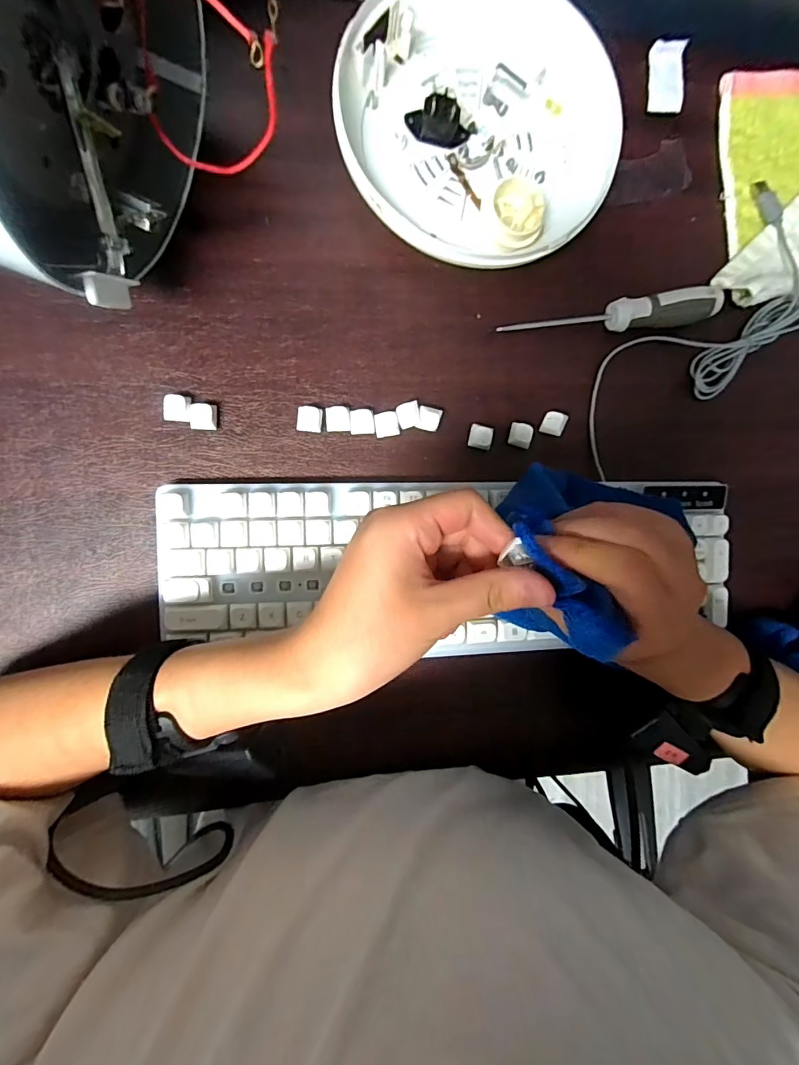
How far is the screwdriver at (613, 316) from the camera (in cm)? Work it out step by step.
Edges: (496, 333), (724, 298)
True span parallel to the image plane ≈ 18.1 cm
Span in pixels = √((724 − 496)² + (333 − 298)²) = 231 px
Focal length ≈ 440 px
Distance from the camera = focal length × true span / span in pixels = 440 × 18.1 / 231 = 34.5 cm
